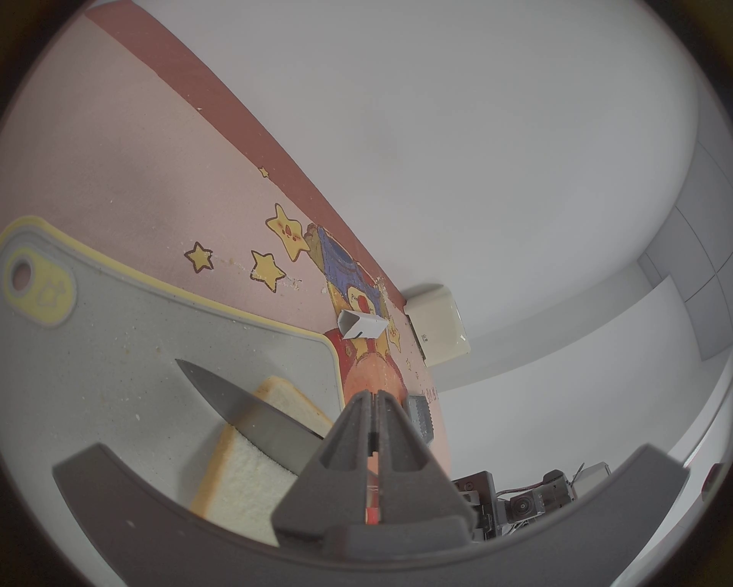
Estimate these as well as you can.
Comparing how far the point at (416, 161) and the point at (491, 319) are from the camera, the farther is the point at (491, 319).
The estimated depth of the point at (358, 140) from the camera is 272 millimetres.
The point at (468, 434) sits 1064 millimetres from the camera.
The straight-line distance between the point at (468, 434) and the point at (416, 161) is 1503 millimetres.
The camera sees the point at (466, 221) at a depth of 454 millimetres.
The distance from the point at (466, 221) to the point at (487, 287) is 431 millimetres.
